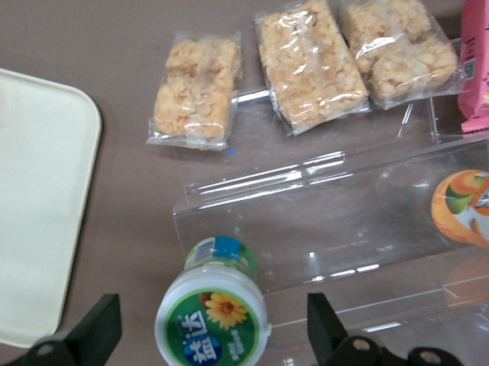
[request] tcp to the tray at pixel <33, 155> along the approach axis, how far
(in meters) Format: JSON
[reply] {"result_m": 0.165}
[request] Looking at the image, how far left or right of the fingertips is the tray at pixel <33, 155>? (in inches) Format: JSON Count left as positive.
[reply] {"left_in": 7.5}
